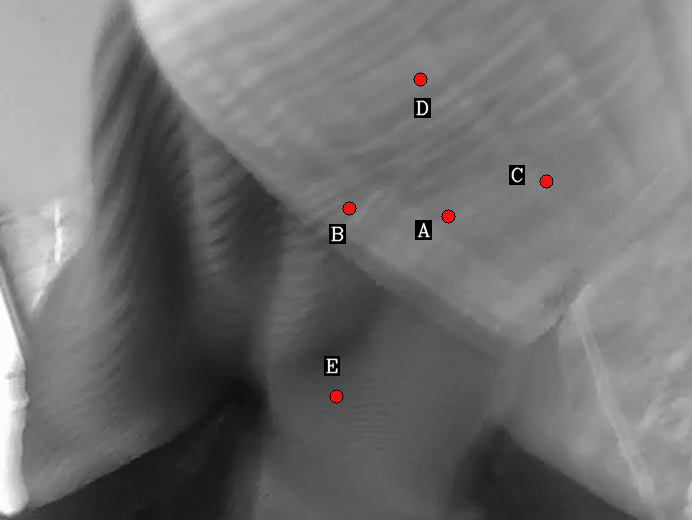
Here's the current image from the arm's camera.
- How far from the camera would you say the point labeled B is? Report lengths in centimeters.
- 10.0 centimetres
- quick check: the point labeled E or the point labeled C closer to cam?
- the point labeled C
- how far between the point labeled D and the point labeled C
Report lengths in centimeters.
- 2.4 centimetres
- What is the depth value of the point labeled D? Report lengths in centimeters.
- 8.8 centimetres
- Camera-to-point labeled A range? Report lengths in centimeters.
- 10.1 centimetres
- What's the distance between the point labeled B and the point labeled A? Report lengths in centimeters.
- 1.4 centimetres
